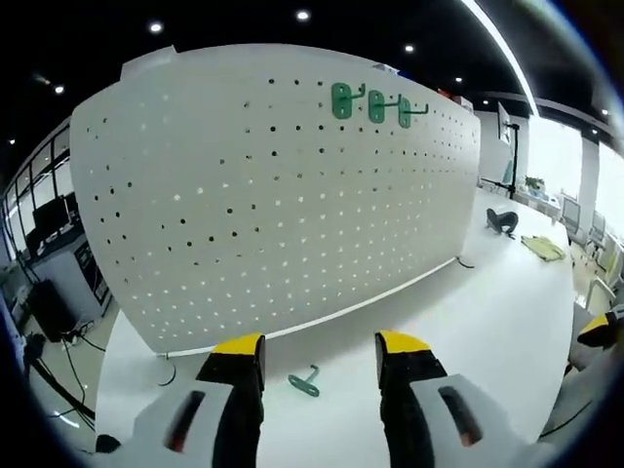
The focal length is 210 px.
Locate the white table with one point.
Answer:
(487, 322)

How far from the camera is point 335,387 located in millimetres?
211

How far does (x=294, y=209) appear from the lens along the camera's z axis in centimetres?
22.4

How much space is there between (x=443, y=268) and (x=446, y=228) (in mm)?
111

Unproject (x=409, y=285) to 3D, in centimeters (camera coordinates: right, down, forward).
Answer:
(19.2, 9.5, 38.6)

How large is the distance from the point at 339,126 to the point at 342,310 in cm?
27.7

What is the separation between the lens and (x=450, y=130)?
277 mm

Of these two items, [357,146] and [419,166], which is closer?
[357,146]

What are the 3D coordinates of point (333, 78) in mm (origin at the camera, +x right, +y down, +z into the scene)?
(19, -176, 176)

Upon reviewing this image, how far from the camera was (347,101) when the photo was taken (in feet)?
0.635

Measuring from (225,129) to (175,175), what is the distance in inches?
2.56

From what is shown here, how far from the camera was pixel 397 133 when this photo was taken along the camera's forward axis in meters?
0.236

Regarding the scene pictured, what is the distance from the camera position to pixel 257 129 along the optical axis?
0.173 metres

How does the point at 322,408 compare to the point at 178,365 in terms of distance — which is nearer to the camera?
the point at 322,408

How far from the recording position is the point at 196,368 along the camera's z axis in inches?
8.72

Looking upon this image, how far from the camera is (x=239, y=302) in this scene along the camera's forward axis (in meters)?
0.242

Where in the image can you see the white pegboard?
[244, 205]

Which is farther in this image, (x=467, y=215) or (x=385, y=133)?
(x=467, y=215)

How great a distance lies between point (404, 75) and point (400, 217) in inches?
157.76

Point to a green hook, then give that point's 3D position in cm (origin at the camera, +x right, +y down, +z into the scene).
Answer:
(304,382), at (-1.4, 16.9, 20.0)
